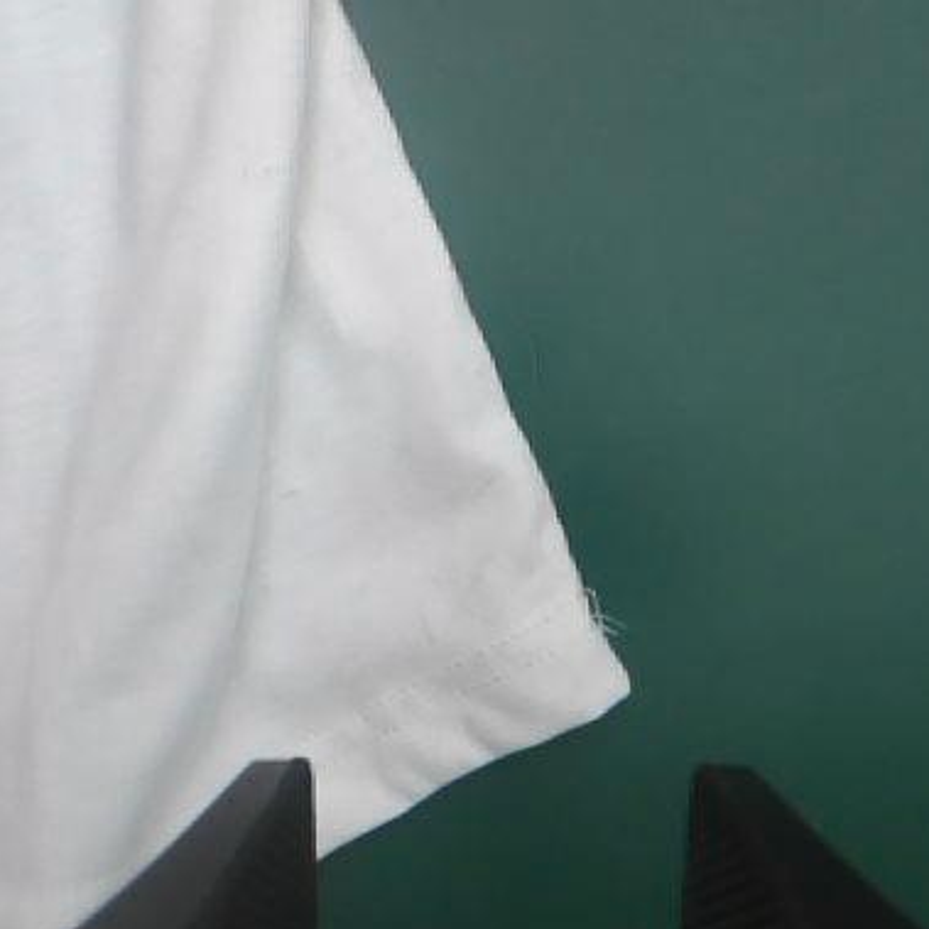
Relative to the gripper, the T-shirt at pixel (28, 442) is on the left.
